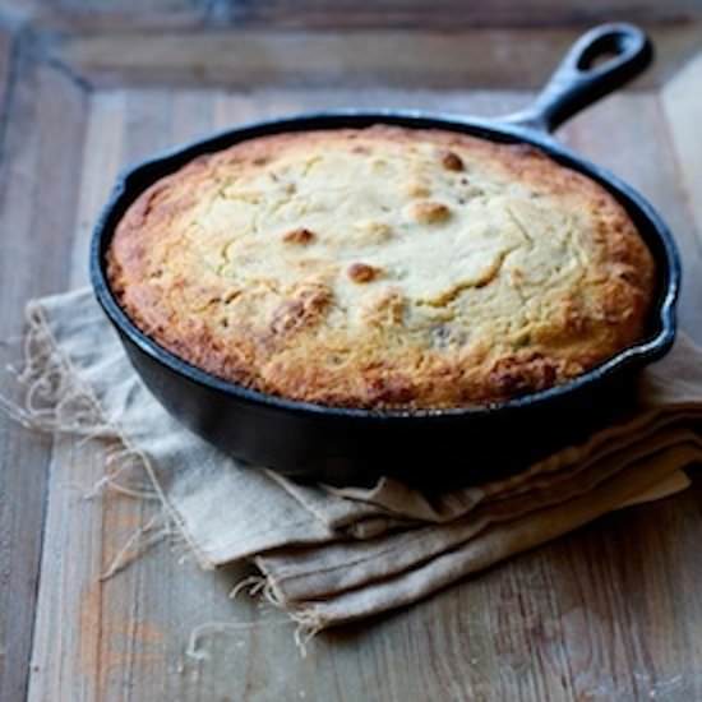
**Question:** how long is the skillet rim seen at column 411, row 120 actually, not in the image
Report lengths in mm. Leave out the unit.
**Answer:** 266

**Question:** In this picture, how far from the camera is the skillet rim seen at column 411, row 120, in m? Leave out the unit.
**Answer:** 1.03

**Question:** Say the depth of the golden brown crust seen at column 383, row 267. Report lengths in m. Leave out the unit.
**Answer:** 0.91

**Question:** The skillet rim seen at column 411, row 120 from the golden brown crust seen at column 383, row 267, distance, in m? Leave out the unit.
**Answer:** 0.14

